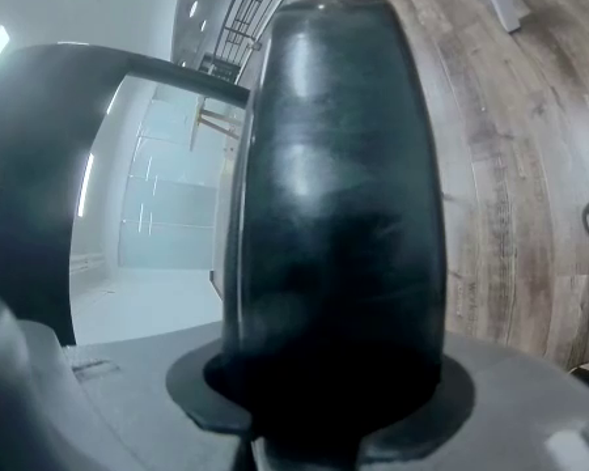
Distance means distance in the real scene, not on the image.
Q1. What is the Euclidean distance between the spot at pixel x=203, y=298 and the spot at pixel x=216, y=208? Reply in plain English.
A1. roughly 8.0 feet

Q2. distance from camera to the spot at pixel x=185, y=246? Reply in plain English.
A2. Somewhere near 14.7 feet.

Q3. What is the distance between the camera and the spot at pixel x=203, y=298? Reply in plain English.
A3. Maybe 10.3 feet.

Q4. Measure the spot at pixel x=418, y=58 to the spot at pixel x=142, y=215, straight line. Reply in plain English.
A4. The distance is about 17.4 feet.

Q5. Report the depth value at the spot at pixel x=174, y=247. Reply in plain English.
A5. Roughly 14.3 feet.

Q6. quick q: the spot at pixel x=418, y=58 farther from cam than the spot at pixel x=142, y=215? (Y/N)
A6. N

